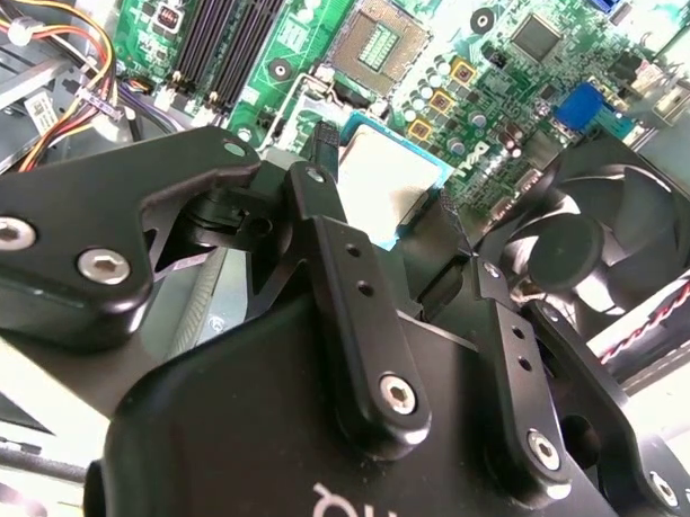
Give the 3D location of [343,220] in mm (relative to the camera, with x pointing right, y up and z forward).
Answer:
(0, 9, 104)

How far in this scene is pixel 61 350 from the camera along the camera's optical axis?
0.208 ft

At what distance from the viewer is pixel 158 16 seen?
21.6cm

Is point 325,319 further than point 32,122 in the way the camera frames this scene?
No

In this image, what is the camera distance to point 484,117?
0.818 feet

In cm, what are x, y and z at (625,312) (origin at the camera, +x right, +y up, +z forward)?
(9.9, -1.9, 15.7)

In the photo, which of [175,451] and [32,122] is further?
[32,122]

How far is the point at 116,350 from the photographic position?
67 millimetres

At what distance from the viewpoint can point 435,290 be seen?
0.444 ft

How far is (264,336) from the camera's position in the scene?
0.236ft

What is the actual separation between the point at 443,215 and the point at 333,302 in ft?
0.264

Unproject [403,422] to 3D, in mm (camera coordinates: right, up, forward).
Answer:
(8, -23, 62)

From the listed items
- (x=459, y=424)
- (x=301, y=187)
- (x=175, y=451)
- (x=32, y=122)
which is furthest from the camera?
(x=32, y=122)

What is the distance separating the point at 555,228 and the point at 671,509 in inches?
5.37

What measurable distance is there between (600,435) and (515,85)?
0.656ft

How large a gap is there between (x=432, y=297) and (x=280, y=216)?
0.053 m

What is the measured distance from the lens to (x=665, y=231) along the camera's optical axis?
0.157 meters

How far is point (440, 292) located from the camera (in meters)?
0.133

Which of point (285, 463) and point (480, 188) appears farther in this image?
point (480, 188)

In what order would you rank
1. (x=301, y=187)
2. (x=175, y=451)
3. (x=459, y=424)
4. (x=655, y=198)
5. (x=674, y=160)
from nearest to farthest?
1. (x=175, y=451)
2. (x=459, y=424)
3. (x=301, y=187)
4. (x=655, y=198)
5. (x=674, y=160)

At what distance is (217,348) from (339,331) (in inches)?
0.75

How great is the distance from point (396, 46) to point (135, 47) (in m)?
0.136

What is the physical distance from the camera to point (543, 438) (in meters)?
0.075
